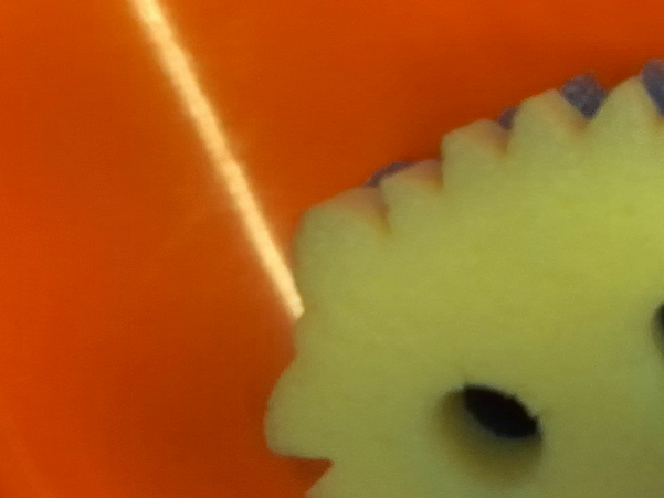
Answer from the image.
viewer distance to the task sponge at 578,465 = 16.2 cm
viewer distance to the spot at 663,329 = 15.4 cm
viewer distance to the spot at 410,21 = 20.1 cm
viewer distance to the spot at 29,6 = 21.5 cm
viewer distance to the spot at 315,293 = 16.4 cm
